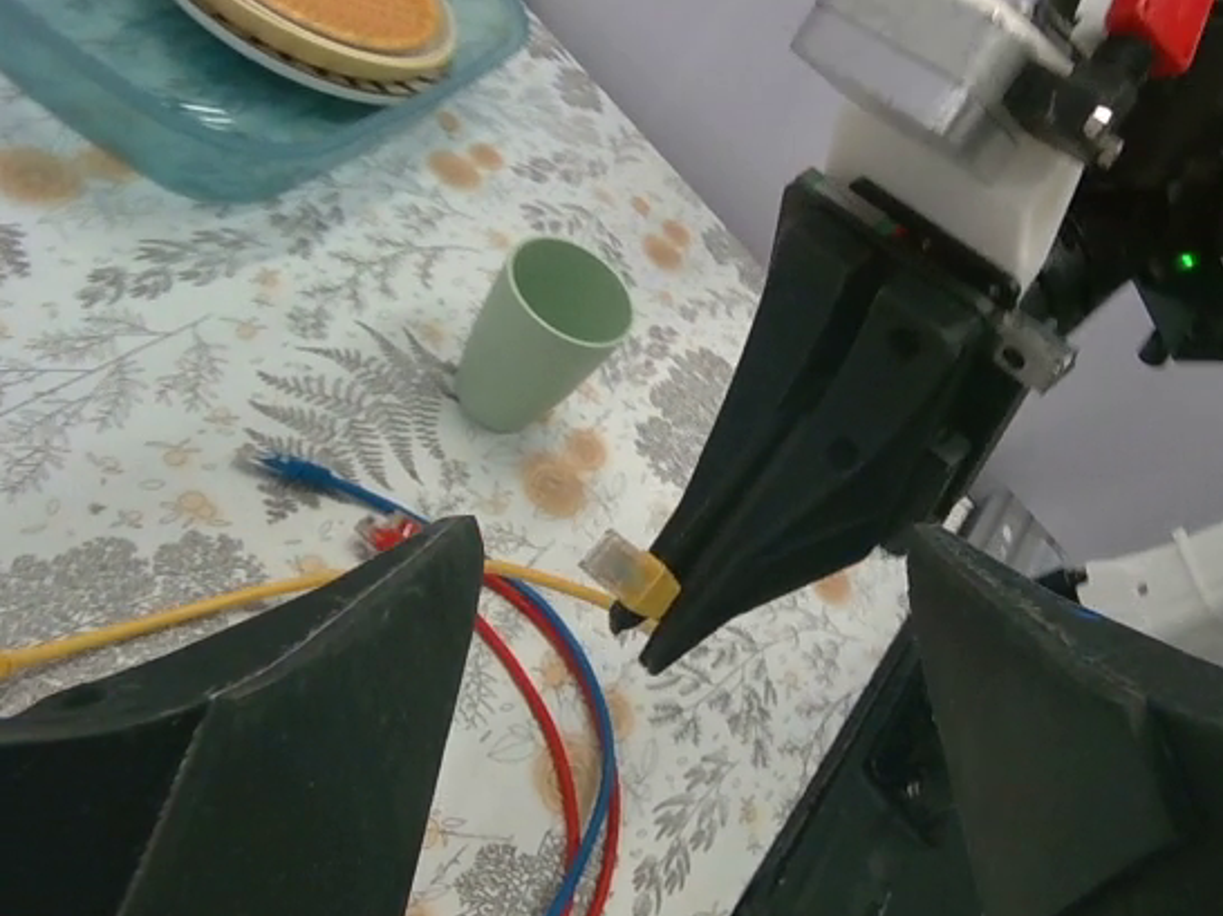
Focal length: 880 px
**Question:** What's the overall length of the green cup at (538, 330)? A rough figure will do.
**Answer:** Roughly 5 in.

**Question:** If I'm looking through this camera, how far away is the plug at (617, 565)? A rough figure will do.
**Answer:** 8 in or so.

**Question:** Would a 6 in slot accommodate the green cup at (538, 330) widthwise?
**Answer:** yes

